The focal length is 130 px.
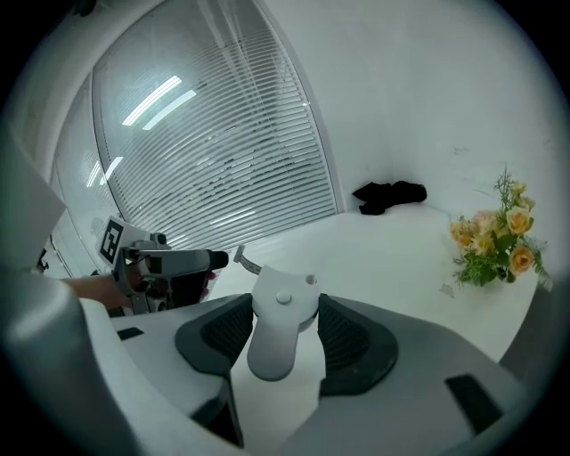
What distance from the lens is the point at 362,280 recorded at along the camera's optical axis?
0.246m

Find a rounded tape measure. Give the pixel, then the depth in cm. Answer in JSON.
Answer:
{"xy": [280, 325], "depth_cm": 7.8}

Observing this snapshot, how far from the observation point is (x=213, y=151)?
44.8 cm

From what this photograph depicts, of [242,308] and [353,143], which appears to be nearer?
[242,308]

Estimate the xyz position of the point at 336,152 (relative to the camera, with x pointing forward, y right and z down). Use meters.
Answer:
(0.451, 0.189, -0.282)

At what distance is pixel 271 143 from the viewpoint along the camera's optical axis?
0.467 metres

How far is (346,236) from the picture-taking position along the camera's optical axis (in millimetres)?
397

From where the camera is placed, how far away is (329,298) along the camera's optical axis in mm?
86

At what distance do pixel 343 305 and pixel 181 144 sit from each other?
2.256ft

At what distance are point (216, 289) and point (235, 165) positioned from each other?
0.451 metres

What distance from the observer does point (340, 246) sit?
36.8 centimetres

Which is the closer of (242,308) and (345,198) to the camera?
(242,308)

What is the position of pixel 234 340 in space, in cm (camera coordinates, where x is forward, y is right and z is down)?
(6.6, -3.1, 7.0)

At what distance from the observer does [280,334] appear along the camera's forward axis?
0.073m

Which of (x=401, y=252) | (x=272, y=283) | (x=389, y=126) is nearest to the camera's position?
(x=272, y=283)

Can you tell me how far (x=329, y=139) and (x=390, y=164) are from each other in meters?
0.296

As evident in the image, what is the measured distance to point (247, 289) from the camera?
0.335 meters

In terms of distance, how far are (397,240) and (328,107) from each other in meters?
0.498
